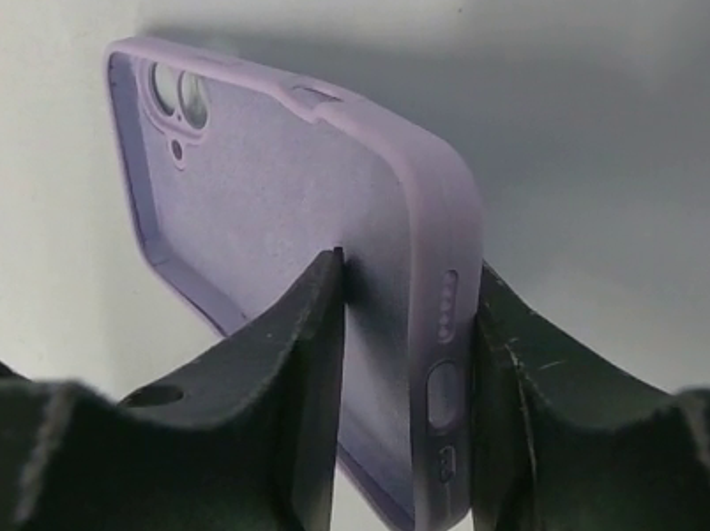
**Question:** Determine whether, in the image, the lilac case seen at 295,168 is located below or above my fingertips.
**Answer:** above

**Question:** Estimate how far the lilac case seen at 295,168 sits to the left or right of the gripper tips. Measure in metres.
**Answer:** left: 0.023 metres

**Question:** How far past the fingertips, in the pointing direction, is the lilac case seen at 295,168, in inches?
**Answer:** 0.7 inches

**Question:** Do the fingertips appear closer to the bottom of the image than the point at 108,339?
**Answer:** no

